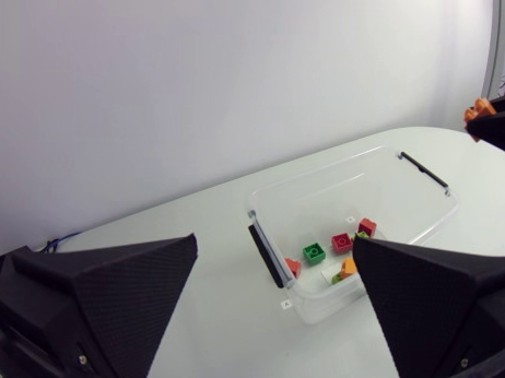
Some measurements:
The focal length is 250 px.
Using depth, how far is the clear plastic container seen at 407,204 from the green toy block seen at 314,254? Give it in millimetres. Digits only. 192
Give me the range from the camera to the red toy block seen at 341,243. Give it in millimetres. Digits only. 453
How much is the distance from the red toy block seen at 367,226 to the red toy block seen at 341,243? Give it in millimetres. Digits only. 61
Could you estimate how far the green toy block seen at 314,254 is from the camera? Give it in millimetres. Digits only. 435
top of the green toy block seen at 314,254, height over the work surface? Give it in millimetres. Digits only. 26
